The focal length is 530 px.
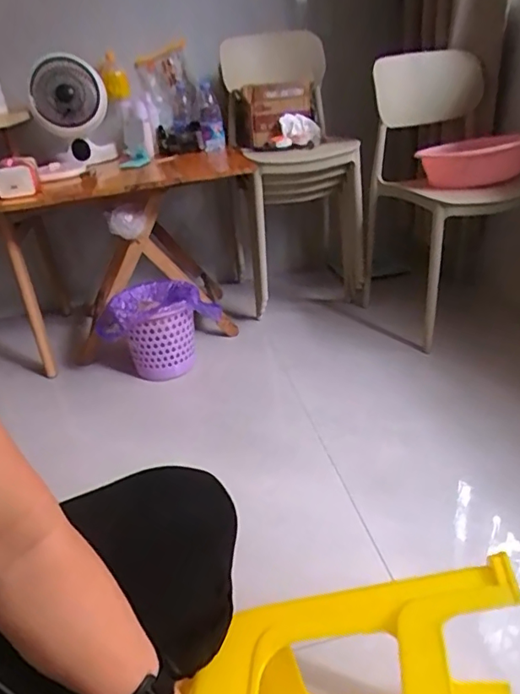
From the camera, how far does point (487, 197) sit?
132.5 centimetres

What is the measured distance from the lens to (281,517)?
1.018m

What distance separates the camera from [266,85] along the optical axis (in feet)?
4.804

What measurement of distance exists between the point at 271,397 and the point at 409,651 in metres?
0.904

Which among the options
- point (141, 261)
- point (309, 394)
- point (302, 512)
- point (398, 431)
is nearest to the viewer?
point (302, 512)

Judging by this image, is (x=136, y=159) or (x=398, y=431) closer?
(x=398, y=431)

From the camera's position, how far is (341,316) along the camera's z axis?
1.666m

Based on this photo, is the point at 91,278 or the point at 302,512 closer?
the point at 302,512

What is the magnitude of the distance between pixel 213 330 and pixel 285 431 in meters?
0.498

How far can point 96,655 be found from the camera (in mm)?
367

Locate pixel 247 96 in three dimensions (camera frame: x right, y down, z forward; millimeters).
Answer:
(-34, -686, 1452)

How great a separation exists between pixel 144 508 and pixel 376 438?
0.755 metres

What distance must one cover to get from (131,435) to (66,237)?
0.748m

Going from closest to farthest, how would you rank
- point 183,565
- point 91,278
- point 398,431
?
point 183,565 < point 398,431 < point 91,278

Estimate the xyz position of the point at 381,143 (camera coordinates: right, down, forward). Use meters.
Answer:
(0.330, -0.554, 1.445)

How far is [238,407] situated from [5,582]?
99.1cm

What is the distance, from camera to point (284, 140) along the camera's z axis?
1.475 meters

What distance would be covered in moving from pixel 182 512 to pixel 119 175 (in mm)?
1241

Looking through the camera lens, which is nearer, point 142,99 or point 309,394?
point 309,394

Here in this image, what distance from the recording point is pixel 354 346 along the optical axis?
1.532m

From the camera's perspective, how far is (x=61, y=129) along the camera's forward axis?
1.485 meters

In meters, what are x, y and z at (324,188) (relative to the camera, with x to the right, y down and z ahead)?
(0.192, -0.470, 1.572)

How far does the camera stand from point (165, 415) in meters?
1.333
